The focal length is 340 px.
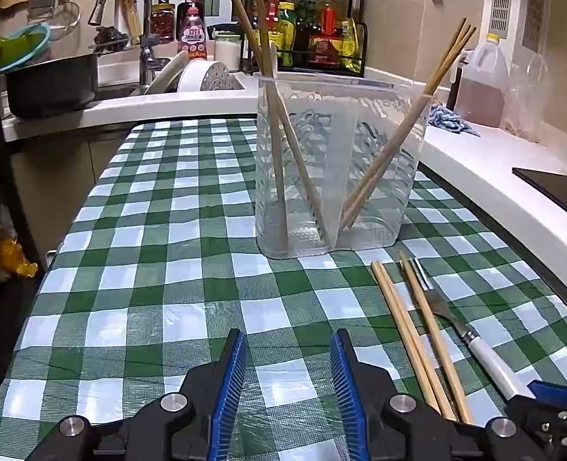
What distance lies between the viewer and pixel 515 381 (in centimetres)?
17.3

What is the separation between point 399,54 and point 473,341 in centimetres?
92.3

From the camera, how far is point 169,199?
0.383 meters

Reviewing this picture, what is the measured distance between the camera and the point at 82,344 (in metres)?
0.198

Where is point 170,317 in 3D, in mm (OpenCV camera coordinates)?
(-81, 61, 230)

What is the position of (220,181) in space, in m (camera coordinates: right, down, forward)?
(-0.080, -0.063, 0.427)

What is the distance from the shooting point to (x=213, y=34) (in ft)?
3.610

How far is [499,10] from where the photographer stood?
683 millimetres

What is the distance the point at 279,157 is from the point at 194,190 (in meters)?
0.178

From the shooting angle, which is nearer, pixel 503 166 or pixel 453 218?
pixel 453 218

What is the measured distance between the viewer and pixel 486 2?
2.352 feet

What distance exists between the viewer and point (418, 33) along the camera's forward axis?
0.776 meters

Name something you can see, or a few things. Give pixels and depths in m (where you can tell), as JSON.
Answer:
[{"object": "clear plastic holder", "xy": [334, 168]}, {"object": "bottle rack", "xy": [311, 29], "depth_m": 1.024}, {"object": "white counter", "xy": [540, 235], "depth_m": 0.294}, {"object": "pot", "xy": [50, 85], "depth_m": 0.502}, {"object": "sink", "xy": [133, 88], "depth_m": 0.949}]

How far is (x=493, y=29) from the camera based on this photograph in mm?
729

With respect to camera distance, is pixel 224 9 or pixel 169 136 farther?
pixel 224 9

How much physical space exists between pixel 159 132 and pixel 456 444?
662mm

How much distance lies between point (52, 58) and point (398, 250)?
1309 mm

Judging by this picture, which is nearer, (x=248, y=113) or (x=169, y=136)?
(x=169, y=136)
